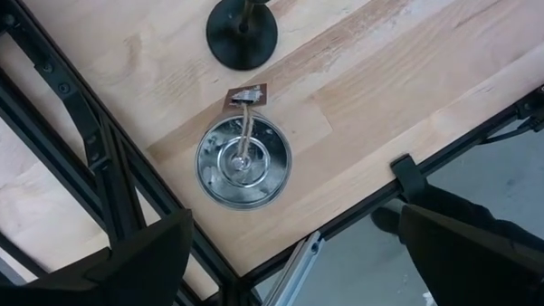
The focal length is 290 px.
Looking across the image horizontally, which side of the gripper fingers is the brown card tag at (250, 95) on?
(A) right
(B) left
(B)
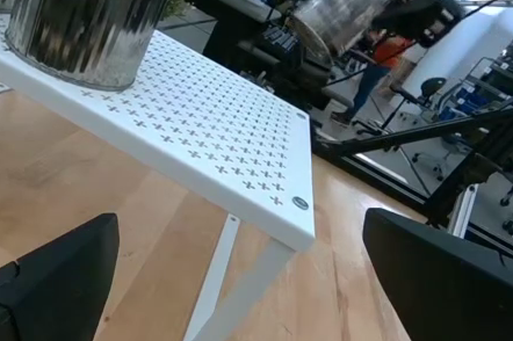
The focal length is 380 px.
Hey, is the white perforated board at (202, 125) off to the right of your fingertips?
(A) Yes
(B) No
(B)
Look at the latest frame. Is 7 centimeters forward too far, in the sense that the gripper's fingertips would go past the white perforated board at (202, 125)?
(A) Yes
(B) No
(B)
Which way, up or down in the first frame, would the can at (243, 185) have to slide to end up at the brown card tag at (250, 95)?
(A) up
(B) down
(A)
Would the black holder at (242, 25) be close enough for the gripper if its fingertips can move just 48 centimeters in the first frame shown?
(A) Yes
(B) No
(A)
